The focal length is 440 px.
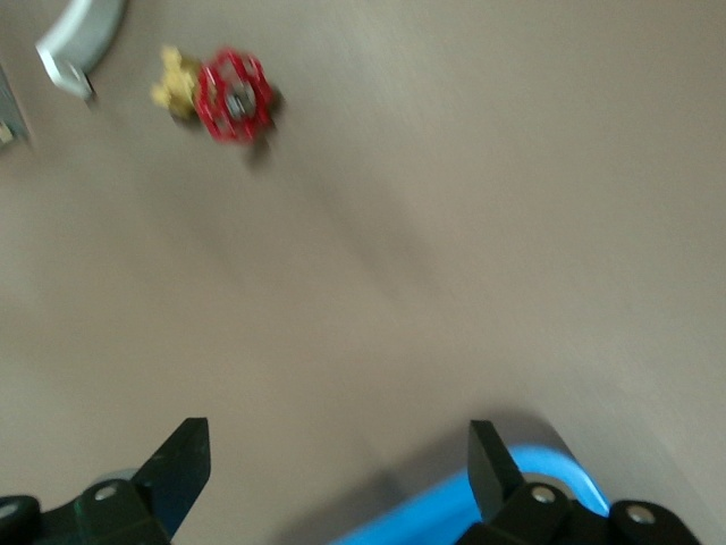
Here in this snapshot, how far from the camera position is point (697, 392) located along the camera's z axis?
24.5cm

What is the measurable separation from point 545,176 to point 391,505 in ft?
0.748

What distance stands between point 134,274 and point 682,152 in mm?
352

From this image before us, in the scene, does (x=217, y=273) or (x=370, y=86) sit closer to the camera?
(x=370, y=86)

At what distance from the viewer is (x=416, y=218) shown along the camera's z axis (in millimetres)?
268

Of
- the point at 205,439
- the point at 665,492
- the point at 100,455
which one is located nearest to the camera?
the point at 205,439

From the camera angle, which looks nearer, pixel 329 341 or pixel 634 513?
pixel 634 513

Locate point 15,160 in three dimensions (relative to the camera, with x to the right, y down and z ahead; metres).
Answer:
(-0.262, -0.087, 0.325)

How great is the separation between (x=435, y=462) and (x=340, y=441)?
6.3cm

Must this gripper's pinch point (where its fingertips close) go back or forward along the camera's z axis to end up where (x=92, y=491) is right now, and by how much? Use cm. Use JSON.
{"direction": "back", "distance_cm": 6.0}

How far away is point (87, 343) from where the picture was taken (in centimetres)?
32.5

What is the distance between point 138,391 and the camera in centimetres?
31.9

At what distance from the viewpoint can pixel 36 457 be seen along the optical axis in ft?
1.128

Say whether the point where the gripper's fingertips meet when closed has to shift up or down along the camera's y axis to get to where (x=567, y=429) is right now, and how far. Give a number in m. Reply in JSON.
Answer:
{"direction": "down", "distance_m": 0.029}

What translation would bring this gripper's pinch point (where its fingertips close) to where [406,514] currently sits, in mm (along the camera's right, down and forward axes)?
(33, 75, 88)

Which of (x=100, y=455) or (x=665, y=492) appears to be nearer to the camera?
(x=665, y=492)

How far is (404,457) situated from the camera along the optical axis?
11.14 inches

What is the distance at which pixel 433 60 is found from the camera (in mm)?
259

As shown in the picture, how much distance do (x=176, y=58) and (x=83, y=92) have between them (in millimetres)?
86

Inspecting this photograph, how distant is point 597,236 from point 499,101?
0.313ft

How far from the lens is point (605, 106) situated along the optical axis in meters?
0.242

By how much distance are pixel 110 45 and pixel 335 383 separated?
27.8cm

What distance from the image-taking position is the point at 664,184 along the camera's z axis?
239 millimetres

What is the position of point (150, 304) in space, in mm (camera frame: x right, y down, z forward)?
(-154, 20, 311)

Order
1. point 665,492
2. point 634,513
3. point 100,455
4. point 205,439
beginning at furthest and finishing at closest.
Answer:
point 100,455, point 665,492, point 205,439, point 634,513

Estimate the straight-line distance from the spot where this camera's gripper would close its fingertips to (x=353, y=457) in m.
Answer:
0.138

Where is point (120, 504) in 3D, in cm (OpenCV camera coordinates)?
(-5.6, 5.2, 9.9)
